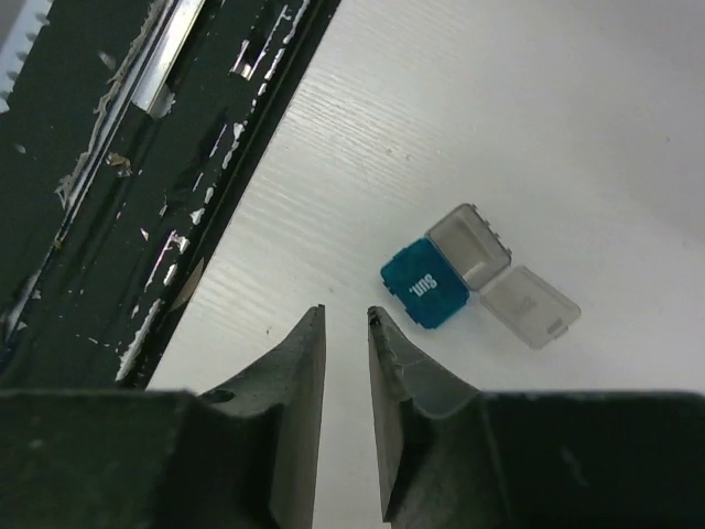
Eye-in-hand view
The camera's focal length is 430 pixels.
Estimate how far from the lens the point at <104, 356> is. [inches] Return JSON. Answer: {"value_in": 8.8}
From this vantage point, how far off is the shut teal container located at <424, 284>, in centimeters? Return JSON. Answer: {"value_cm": 20.5}
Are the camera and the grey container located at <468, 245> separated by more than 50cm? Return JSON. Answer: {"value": false}
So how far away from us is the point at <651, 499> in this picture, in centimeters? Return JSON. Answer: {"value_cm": 3.0}
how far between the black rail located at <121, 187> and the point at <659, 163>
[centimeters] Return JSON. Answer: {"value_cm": 28.8}
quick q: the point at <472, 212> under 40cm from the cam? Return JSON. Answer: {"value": true}
